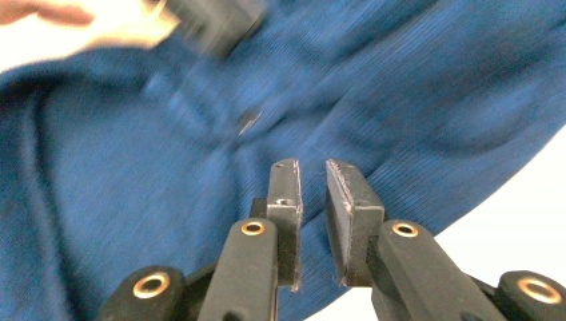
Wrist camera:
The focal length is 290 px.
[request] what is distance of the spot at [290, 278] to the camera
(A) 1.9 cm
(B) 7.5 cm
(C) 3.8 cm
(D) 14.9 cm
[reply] (B)
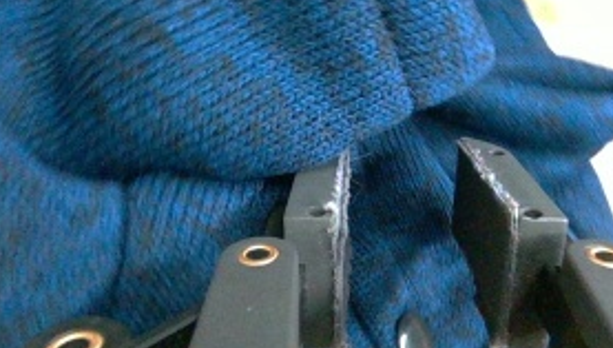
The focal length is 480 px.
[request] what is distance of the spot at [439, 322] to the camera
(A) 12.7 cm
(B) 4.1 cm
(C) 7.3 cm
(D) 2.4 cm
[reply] (A)
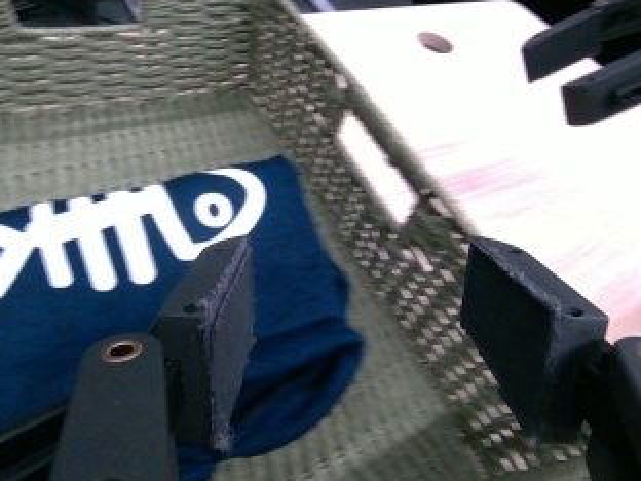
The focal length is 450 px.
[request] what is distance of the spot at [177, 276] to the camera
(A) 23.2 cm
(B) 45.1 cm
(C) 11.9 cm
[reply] (A)
